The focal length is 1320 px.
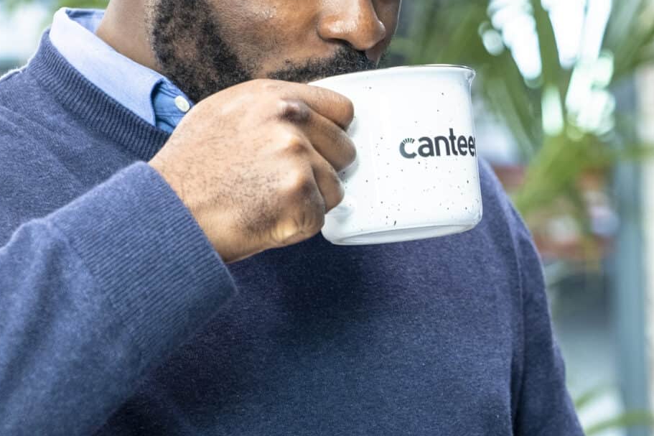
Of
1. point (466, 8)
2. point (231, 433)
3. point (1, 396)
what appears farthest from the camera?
point (466, 8)

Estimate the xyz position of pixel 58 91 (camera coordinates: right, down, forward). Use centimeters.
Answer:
(-17, -8, 88)

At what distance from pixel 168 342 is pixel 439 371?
0.29m

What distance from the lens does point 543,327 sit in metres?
0.98

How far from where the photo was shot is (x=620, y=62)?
232 centimetres

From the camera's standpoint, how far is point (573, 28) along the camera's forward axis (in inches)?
93.2

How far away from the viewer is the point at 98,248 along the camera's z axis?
607 mm

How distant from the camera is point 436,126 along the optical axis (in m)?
0.69

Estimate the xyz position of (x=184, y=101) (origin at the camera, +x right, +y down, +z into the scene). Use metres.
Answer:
(-0.09, -0.08, 0.87)

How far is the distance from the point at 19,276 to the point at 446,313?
360 mm

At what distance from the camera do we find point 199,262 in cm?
62

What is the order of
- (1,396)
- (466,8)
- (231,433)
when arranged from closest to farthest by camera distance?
(1,396), (231,433), (466,8)

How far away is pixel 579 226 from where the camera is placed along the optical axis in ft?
7.85

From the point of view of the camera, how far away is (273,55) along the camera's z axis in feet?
2.59

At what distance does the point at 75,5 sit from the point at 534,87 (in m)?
0.81

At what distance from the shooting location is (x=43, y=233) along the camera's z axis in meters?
0.62

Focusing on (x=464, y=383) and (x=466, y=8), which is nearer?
(x=464, y=383)

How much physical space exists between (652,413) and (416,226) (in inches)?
84.0

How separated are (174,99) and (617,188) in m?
2.01

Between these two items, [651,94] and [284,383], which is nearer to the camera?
[284,383]

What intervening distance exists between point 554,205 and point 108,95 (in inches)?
64.6

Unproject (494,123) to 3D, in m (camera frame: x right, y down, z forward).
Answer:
(0.32, -0.18, 2.52)
